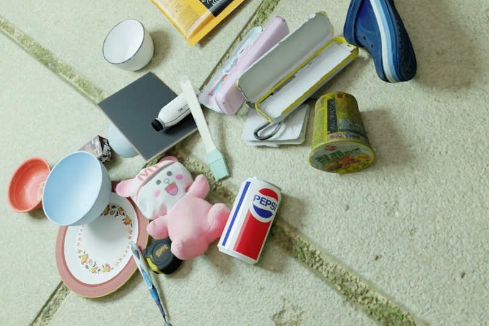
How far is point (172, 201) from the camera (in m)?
0.967
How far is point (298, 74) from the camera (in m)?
0.934
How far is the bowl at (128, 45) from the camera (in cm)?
125.5
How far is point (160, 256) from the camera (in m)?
0.984
